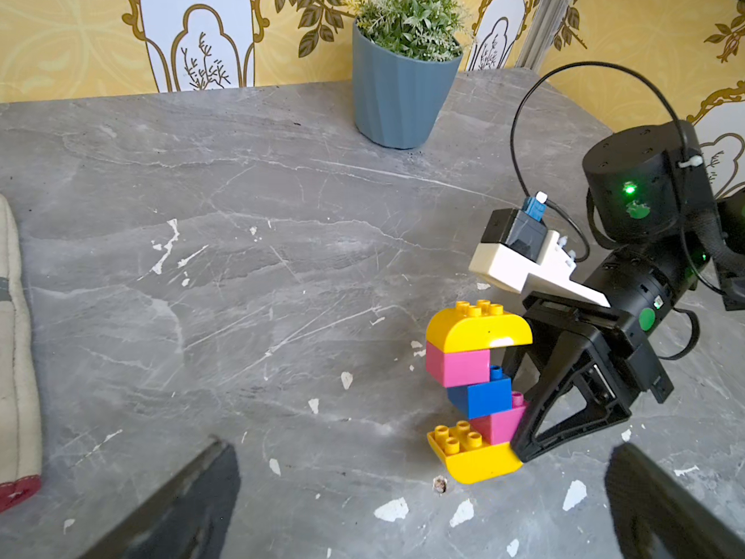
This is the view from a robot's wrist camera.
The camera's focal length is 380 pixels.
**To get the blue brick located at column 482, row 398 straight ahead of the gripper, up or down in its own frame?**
Down.

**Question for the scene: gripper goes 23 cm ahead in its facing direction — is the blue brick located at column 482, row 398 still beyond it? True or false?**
False.

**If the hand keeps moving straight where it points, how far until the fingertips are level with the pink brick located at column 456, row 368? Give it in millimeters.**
Approx. 104 mm.

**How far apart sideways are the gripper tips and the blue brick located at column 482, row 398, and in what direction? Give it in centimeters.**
Right by 4.0 cm.

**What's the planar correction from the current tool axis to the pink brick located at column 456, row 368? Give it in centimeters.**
Right by 2.3 cm, then down by 6.9 cm.

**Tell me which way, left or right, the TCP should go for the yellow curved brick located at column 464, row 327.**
Right.

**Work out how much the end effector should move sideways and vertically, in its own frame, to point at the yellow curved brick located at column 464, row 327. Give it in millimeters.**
Right by 27 mm, then down by 47 mm.

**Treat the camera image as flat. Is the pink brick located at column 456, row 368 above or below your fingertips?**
Above.

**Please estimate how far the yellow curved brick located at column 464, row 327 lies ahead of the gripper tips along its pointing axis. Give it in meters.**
Approx. 0.111 m.

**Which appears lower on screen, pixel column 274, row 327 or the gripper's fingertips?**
The gripper's fingertips.

